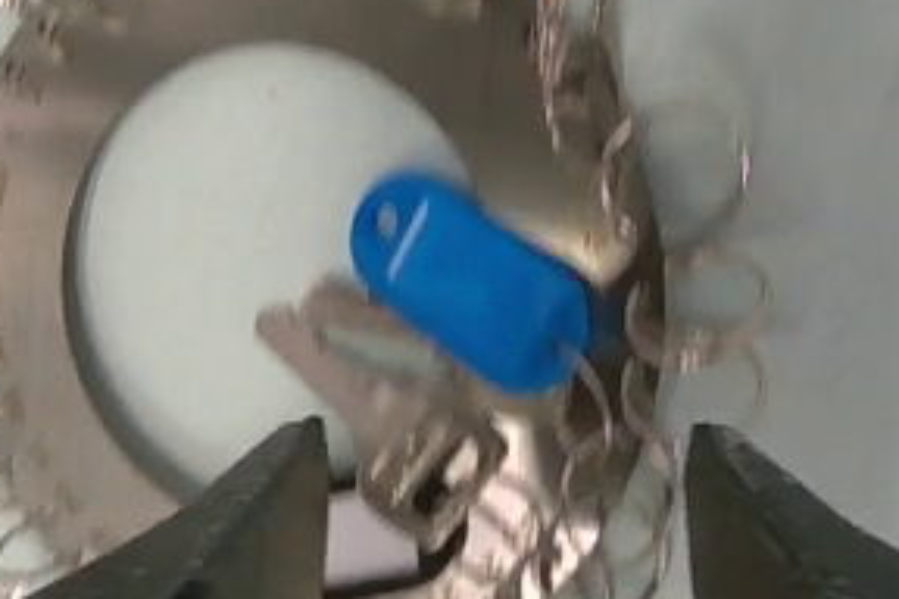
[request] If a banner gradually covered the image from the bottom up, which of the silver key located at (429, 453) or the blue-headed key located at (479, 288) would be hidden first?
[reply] The silver key
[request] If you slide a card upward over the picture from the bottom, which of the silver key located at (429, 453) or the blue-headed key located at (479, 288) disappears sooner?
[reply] The silver key
